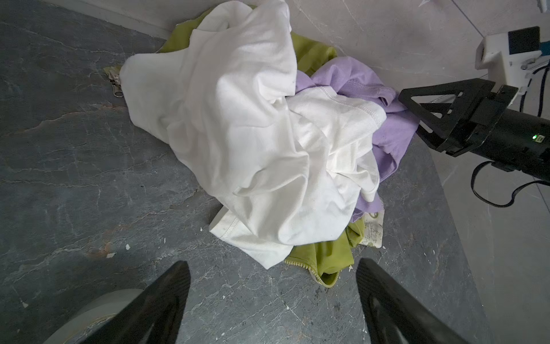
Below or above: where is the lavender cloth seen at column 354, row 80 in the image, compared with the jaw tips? above
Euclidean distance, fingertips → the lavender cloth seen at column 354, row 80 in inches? 10.8
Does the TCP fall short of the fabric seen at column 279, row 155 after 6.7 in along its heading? no
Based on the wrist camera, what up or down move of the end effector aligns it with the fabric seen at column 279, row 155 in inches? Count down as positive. -0.3
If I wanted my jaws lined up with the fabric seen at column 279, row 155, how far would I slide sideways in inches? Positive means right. +0.3
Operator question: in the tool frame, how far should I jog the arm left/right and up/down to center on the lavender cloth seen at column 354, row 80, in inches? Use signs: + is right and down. +4.7, -2.6
